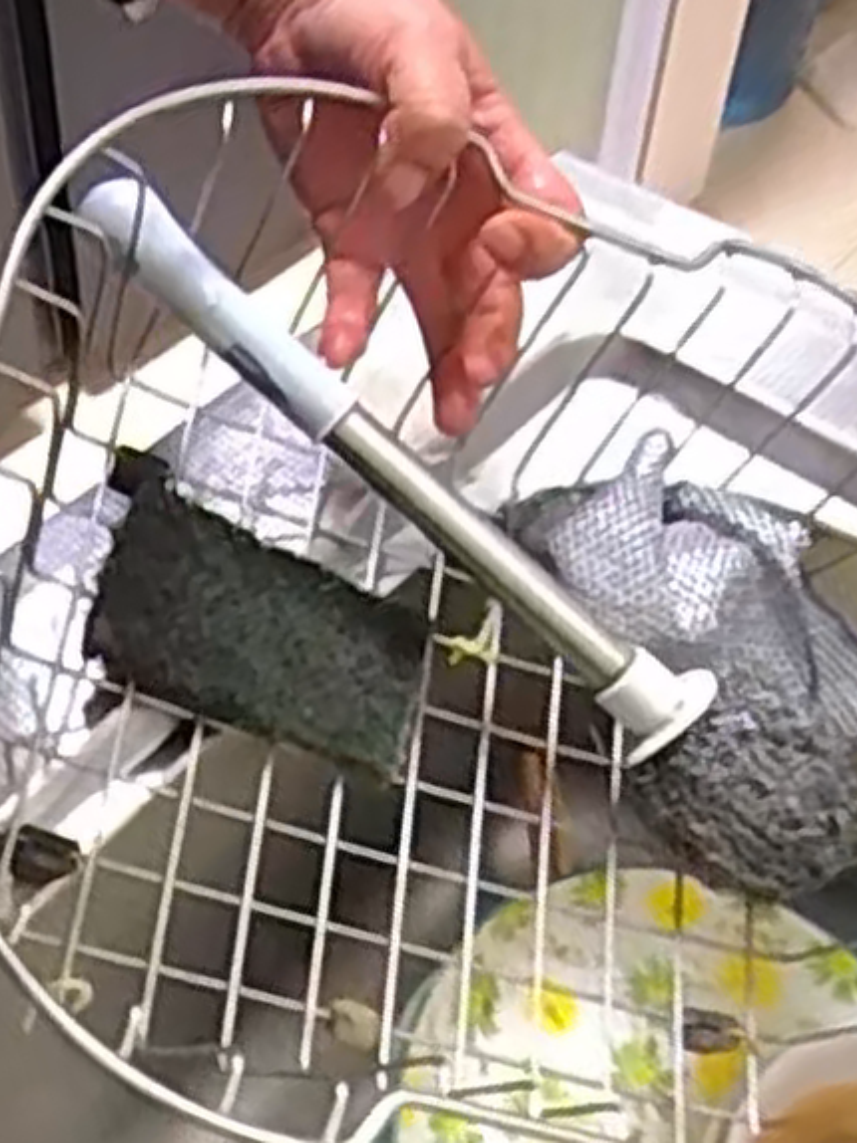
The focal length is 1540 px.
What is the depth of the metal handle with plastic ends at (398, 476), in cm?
44.3
